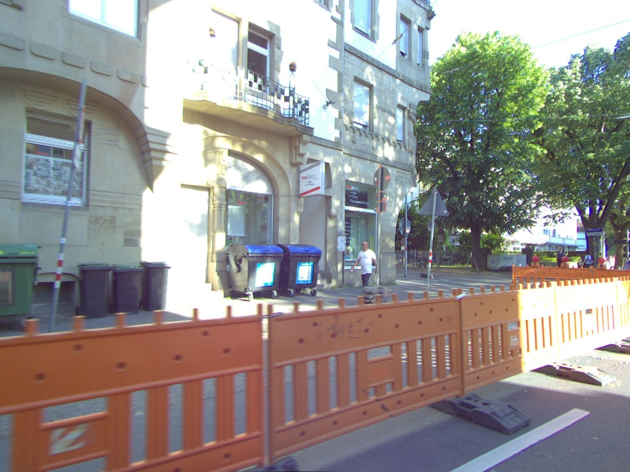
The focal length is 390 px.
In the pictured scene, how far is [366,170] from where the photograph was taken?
50.3 ft

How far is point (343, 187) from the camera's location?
1566 centimetres

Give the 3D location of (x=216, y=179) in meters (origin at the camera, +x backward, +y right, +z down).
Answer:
(-10.71, -2.77, -1.52)

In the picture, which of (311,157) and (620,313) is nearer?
(620,313)

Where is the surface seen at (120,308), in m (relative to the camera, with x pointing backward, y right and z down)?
(-7.70, -3.97, 1.43)

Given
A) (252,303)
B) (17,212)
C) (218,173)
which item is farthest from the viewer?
(218,173)

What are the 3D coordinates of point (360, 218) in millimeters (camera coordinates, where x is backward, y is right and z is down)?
(-16015, 1835, -667)

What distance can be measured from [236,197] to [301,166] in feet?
7.58

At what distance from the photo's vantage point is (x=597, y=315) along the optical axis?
6.13 meters

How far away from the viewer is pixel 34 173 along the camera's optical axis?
25.8 feet

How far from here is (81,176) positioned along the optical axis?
27.6 ft

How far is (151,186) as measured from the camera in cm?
905

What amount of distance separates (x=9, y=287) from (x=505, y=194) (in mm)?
26632

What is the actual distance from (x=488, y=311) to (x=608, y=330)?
11.6 ft

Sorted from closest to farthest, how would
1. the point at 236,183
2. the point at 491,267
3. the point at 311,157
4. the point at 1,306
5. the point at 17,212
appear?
the point at 1,306
the point at 17,212
the point at 236,183
the point at 311,157
the point at 491,267

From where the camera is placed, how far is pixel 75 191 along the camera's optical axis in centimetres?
834

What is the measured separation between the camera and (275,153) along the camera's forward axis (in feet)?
39.1

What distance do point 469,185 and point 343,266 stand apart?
1394cm

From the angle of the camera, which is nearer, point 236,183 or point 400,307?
point 400,307

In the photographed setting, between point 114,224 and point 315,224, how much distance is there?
7.14 meters

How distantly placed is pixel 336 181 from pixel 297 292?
170 inches

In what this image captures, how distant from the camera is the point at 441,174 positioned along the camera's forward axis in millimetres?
25217
